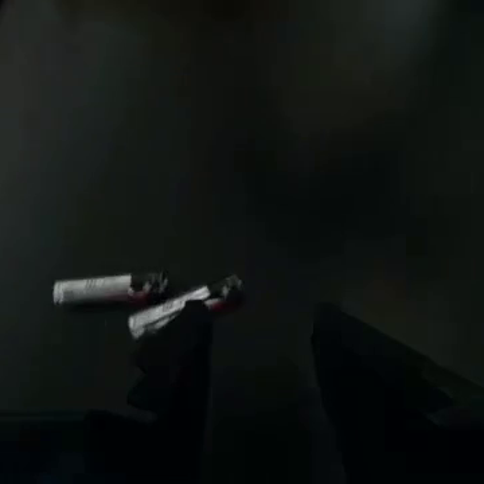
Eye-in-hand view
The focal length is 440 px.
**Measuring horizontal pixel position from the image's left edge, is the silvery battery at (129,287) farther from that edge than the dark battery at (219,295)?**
no

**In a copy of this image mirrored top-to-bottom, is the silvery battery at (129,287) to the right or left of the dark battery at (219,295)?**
left

